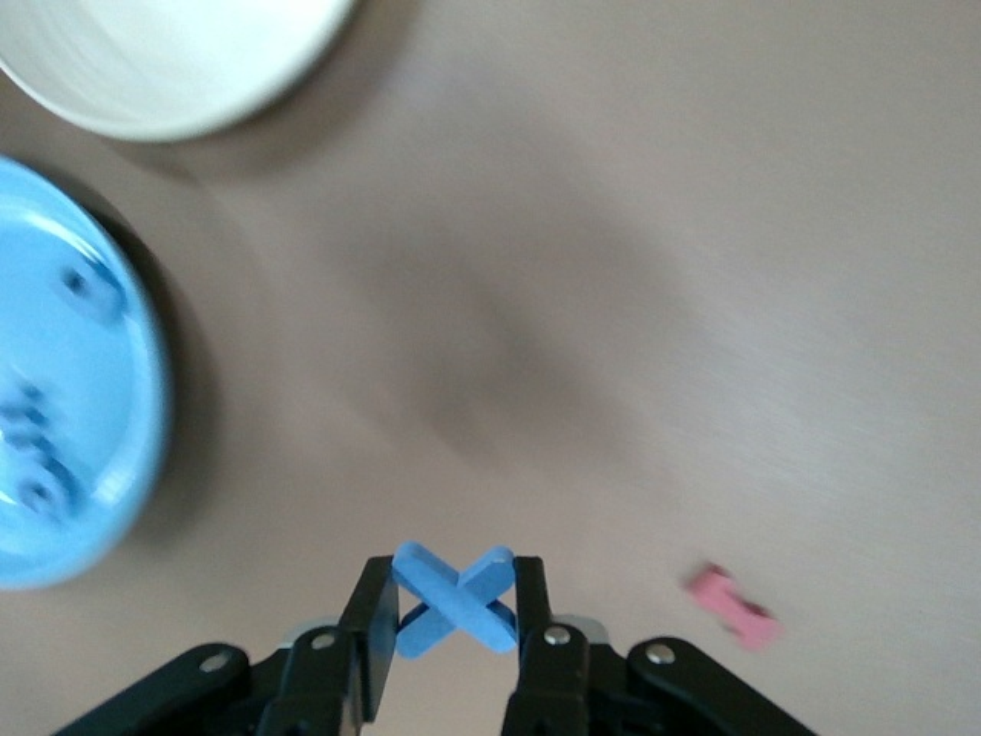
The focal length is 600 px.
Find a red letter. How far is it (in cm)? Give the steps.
Position in the image: (730, 604)
Edge pixels: (694, 570), (768, 641)
Size in pixels = sqrt((768 - 694)**2 + (641 - 570)**2) = 103 px
True size ~ 4.0 cm
Distance = focal length * true size / size in pixels = 600 * 4.0 / 103 = 23.3 cm
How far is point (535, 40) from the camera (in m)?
0.227
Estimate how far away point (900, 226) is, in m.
0.209
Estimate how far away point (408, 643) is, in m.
0.152
